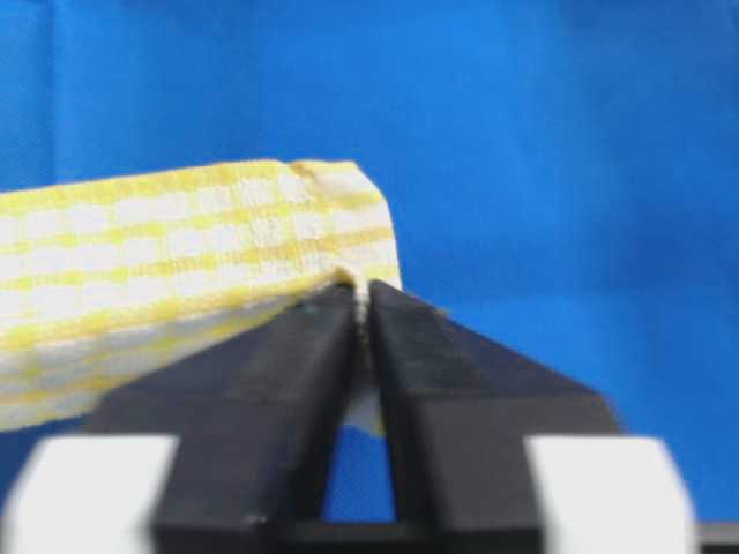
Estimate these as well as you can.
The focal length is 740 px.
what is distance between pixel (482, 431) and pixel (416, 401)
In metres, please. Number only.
0.01
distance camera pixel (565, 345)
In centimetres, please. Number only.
24
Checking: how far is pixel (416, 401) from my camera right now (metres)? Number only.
0.09
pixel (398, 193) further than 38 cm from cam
Nope
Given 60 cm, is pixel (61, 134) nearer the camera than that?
Yep
